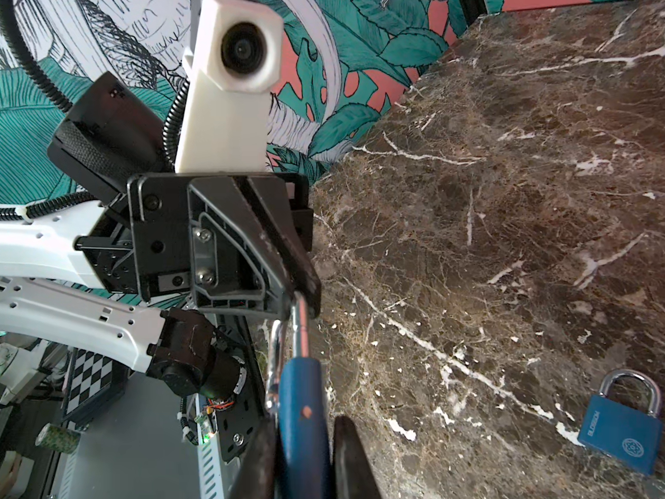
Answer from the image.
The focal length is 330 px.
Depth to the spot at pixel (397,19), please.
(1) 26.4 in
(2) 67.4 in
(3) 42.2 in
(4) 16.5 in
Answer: (1)
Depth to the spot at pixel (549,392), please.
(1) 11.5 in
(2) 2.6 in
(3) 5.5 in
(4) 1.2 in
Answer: (1)
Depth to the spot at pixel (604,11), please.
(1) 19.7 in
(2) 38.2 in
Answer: (1)
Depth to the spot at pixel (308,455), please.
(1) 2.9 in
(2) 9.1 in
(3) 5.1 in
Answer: (1)
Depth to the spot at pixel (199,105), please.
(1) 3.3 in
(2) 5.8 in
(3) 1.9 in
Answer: (2)
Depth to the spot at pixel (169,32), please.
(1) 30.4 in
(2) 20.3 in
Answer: (2)
